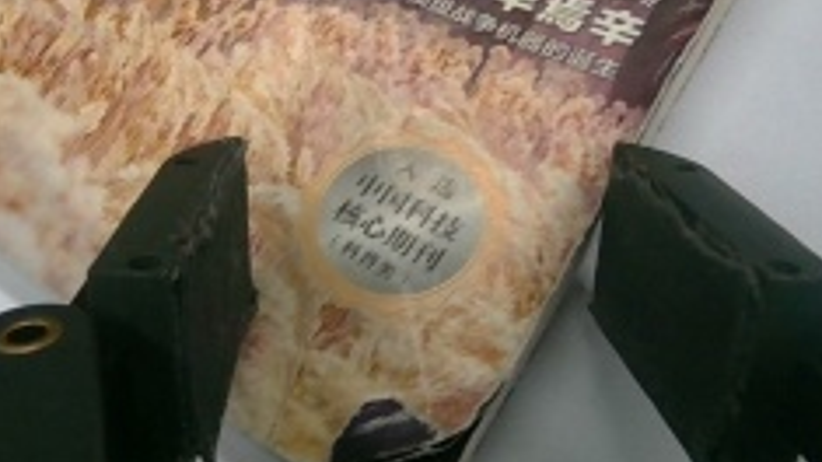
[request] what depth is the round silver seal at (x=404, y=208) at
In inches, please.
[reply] 3.8 inches
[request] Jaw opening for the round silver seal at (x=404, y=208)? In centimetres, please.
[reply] 2.1 centimetres
